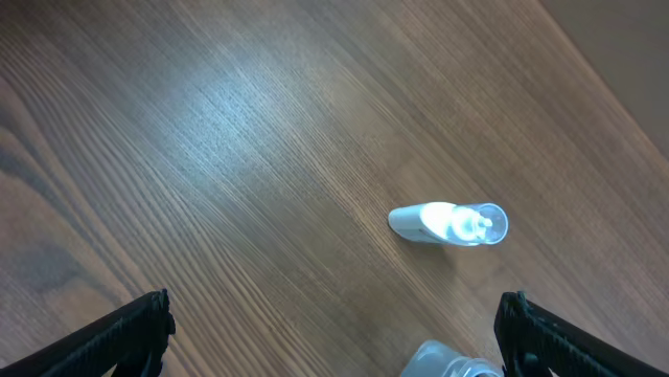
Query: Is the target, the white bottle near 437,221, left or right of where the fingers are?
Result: Pretty sure it's right.
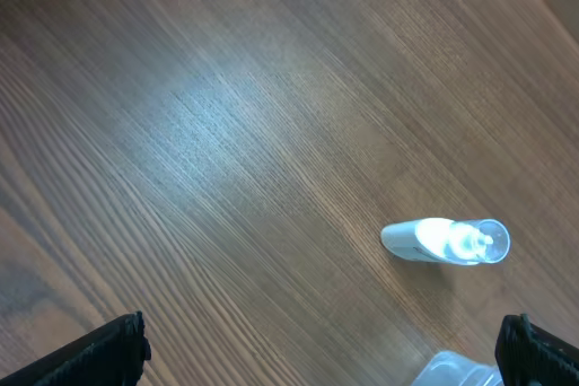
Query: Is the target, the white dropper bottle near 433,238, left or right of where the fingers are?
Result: Pretty sure it's right.
